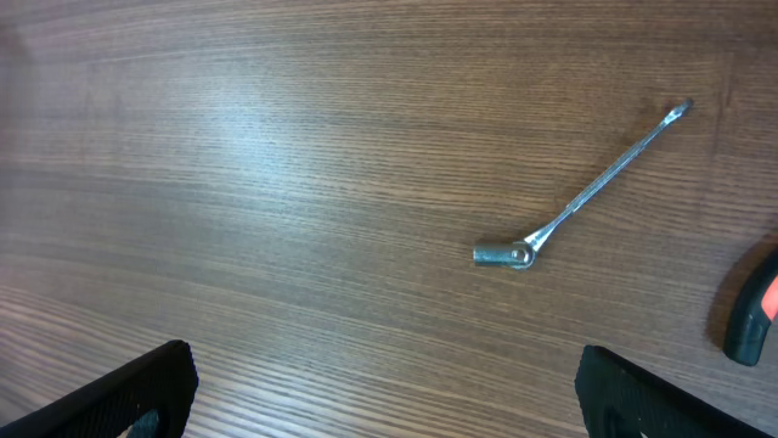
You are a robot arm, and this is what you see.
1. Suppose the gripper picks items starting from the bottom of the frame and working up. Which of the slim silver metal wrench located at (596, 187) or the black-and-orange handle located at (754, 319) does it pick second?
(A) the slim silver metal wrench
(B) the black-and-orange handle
(A)
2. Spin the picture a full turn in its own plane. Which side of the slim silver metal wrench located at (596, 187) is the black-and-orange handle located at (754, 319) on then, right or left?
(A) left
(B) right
(B)
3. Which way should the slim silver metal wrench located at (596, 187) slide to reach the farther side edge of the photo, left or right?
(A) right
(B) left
(B)
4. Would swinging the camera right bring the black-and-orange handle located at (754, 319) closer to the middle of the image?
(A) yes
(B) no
(A)
